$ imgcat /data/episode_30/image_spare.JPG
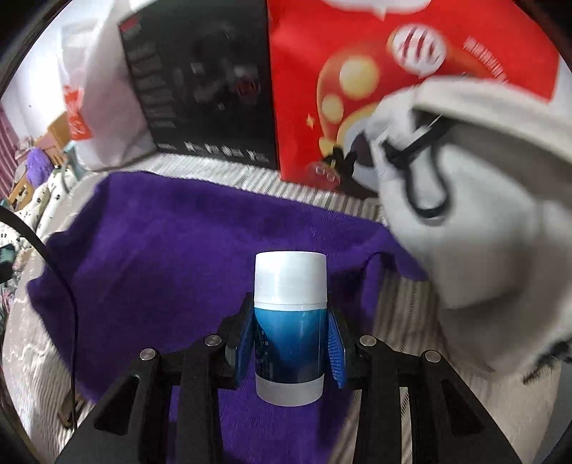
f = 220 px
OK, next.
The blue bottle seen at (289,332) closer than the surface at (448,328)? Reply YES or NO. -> YES
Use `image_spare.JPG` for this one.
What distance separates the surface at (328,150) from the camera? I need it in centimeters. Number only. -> 16.8
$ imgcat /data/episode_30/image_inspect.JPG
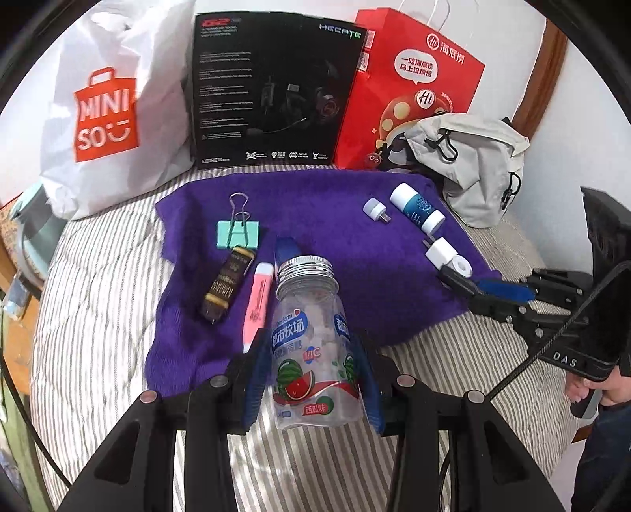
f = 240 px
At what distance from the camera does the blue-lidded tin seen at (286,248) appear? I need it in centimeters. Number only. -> 20.0
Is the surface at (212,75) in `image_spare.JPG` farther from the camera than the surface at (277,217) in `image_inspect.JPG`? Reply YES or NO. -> NO
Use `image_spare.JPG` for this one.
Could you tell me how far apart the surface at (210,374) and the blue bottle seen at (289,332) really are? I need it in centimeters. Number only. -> 3.7
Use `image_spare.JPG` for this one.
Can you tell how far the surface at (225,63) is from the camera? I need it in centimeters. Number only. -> 14.3
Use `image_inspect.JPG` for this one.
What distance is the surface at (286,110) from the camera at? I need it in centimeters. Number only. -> 27.0
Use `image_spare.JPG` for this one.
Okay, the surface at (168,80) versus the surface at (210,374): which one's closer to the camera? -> surface at (210,374)
